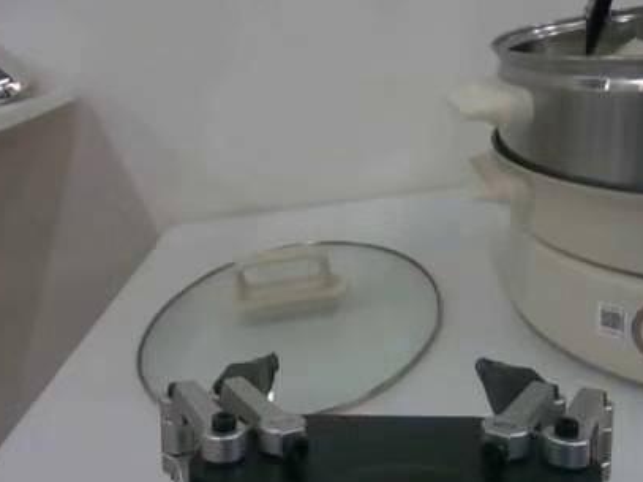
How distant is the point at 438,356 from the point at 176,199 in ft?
1.586

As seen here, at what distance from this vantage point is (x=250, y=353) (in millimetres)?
452

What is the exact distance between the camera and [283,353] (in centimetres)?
44.5

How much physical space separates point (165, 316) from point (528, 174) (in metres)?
0.373

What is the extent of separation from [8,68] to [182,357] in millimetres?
427

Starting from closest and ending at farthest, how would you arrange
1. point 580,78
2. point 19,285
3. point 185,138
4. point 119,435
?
point 580,78
point 119,435
point 185,138
point 19,285

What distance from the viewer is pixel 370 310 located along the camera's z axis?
0.475m

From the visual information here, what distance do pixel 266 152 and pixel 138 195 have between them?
198 mm

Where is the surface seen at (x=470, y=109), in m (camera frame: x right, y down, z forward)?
(0.096, -0.084, 0.327)

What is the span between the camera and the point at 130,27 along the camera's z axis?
0.650m

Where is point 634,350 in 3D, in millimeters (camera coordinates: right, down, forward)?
(200, 70, 317)

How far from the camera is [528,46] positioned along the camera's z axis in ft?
1.381

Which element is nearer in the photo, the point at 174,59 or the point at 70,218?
the point at 174,59

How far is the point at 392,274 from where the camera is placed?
1.714 feet

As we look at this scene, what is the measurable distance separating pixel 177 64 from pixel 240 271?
327mm

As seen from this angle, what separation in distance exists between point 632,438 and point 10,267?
33.31 inches

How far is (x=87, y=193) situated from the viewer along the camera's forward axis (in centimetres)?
76.0

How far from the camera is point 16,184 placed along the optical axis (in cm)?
75.7

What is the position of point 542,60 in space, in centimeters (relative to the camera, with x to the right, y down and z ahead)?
(12.9, -10.5, 29.2)

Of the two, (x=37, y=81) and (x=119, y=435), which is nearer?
(x=119, y=435)

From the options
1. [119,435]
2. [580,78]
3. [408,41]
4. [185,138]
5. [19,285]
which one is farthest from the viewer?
[19,285]

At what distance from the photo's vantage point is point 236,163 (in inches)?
28.49

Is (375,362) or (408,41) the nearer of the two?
(375,362)
